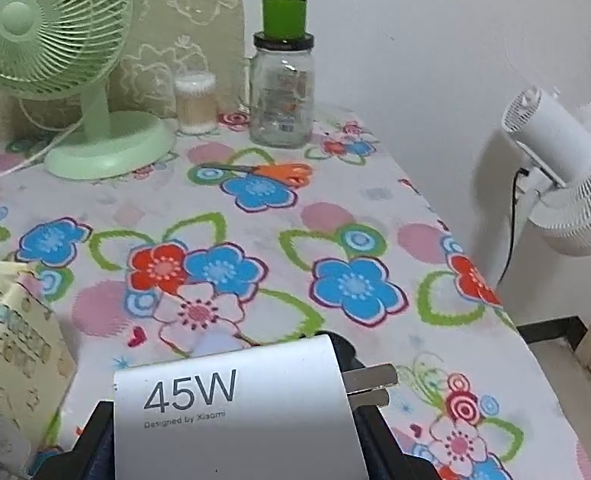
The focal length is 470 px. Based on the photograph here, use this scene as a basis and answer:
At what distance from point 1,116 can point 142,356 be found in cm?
51.3

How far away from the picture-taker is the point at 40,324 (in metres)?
0.241

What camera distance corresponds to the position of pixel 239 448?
93mm

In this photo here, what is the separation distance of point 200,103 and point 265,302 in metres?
0.343

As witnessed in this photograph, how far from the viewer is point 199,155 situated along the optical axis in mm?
562

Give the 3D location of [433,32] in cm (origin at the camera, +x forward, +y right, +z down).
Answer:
(67.8, 22.6, -33.4)

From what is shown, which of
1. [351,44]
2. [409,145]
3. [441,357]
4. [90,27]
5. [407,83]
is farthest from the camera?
[409,145]

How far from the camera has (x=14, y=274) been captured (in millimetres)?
236

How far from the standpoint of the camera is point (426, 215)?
1.588 ft

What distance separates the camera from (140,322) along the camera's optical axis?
0.335 metres

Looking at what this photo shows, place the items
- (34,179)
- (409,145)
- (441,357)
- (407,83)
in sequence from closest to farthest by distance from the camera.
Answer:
(441,357) → (34,179) → (407,83) → (409,145)

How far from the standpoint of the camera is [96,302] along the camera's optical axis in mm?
348

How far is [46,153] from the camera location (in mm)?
566

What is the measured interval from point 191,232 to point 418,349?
23.1 centimetres

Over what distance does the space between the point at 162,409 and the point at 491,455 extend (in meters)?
0.245

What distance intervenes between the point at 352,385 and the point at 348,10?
2.104ft

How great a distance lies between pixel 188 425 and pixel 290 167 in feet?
1.525

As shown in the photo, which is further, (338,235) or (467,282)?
(338,235)

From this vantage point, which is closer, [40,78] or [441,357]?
[441,357]

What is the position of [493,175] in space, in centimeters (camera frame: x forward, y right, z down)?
(86.9, 39.2, -13.4)

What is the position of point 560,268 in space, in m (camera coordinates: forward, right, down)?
(1.112, 0.710, 0.056)

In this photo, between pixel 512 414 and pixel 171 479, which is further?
pixel 512 414

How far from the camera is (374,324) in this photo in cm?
35.1
